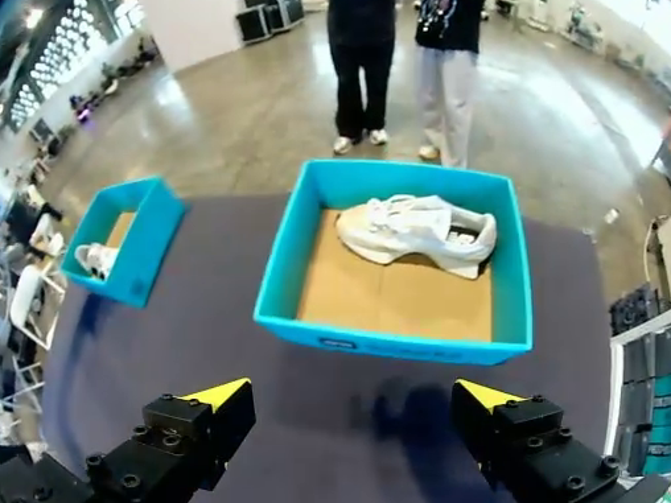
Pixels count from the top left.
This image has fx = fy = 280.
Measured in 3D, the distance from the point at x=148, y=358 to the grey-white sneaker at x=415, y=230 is 62.0 cm.
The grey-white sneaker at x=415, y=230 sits 42.1 cm from the camera.
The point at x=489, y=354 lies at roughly 31.2 cm from the camera.
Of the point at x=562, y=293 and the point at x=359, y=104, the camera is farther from the point at x=359, y=104.
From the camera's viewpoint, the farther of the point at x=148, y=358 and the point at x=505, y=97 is the point at x=505, y=97.
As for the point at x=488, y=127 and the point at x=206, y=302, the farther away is the point at x=488, y=127.
